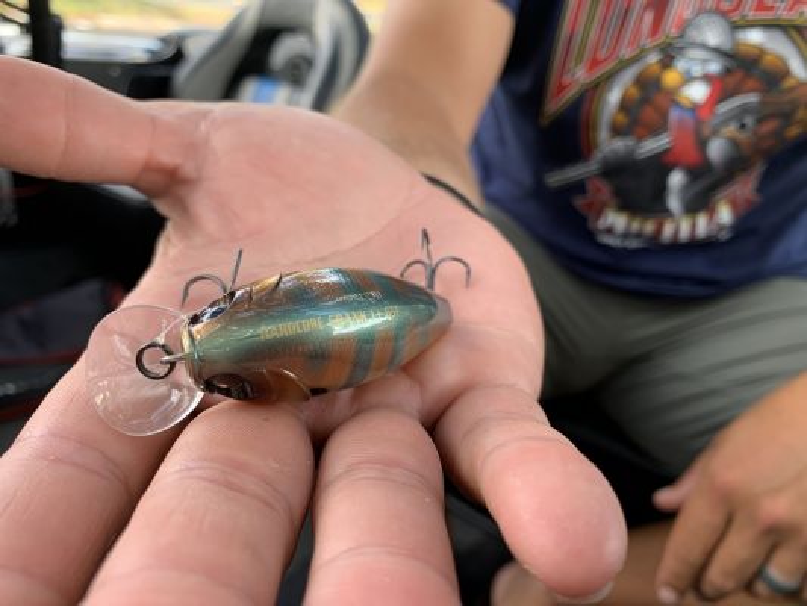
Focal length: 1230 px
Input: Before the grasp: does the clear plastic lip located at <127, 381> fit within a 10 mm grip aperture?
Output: no
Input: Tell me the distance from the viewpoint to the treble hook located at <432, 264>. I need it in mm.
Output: Roughly 232 mm.
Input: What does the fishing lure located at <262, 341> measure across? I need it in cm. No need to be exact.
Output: My estimate is 2 cm.
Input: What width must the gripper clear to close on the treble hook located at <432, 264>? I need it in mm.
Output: 11 mm, roughly.
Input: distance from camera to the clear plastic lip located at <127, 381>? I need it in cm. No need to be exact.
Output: Around 20 cm.
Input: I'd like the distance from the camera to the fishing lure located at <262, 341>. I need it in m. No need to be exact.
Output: Estimated at 0.19 m.
